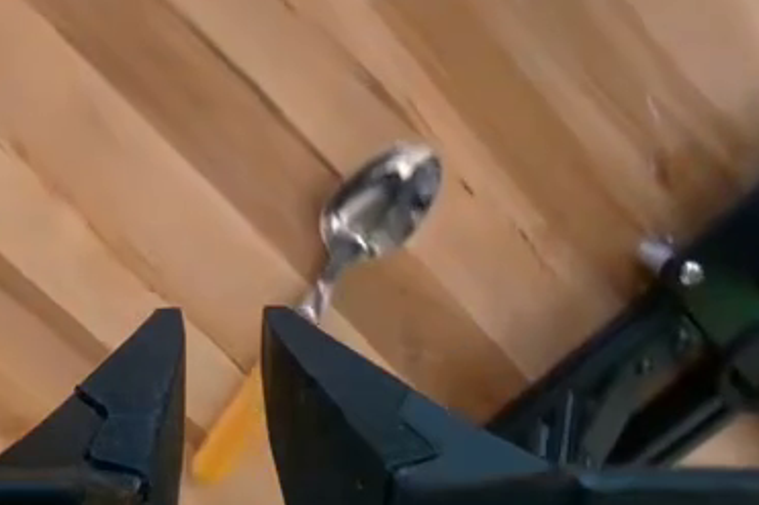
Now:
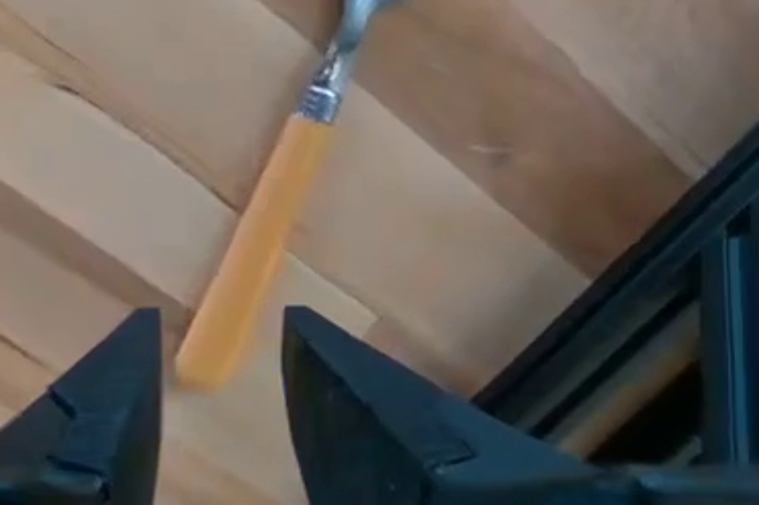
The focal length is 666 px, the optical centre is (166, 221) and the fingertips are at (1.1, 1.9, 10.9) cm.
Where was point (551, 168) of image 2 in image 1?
[445, 366]
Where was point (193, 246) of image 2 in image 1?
[214, 392]
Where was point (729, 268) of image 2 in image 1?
[540, 444]
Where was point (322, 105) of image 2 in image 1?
[309, 317]
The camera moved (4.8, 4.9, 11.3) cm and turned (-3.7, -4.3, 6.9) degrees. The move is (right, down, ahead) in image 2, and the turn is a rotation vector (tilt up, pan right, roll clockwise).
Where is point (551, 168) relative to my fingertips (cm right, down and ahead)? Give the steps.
Match in image 1: (445, 366)
Lens distortion: small
With the camera's turn undone = (445, 366) rotated by (3.7, 4.3, -6.9) degrees = (516, 288)
Shift in y = 288 - 168 = 120 px
Pixels from centre = 288 - 221 = 67 px
Depth = (focal length * move down - pixels from centre * move ahead) / shift = (666 * 4.9 - 67 * 11.3) / 120 = (3263.4 - 757.1) / 120 = 2506.3 / 120 = 20.9 cm
Right of the camera = (x - centre x) * depth / focal length = (551 - 166) * 20.9 / 666 = 12.1 cm
Down from the camera = (y - centre y) * depth / focal length = (168 - 221) * 20.9 / 666 = -1.7 cm
From the fingertips = (right, down, depth) - fingertips = (12.1, -1.7, 20.9) - (1.1, 1.9, 10.9) = (11.0, -3.6, 10.0) cm
Between the fingers? no
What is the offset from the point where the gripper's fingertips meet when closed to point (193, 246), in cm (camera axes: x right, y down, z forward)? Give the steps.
Match in image 1: (214, 392)
Lens distortion: small
With the camera's turn undone = (214, 392) rotated by (3.7, 4.3, -6.9) degrees = (281, 338)
Shift in y = 338 - 246 = 92 px
Pixels from centre = 338 - 221 = 117 px
Depth = (focal length * move down - pixels from centre * move ahead) / shift = (666 * 4.9 - 117 * 11.3) / 92 = (3263.4 - 1322.1) / 92 = 1941.3 / 92 = 21.1 cm
Right of the camera = (x - centre x) * depth / focal length = (193 - 166) * 21.1 / 666 = 0.9 cm
Down from the camera = (y - centre y) * depth / focal length = (246 - 221) * 21.1 / 666 = 0.8 cm
From the fingertips = (right, down, depth) - fingertips = (0.9, 0.8, 21.1) - (1.1, 1.9, 10.9) = (-0.2, -1.1, 10.2) cm
Between the fingers? no
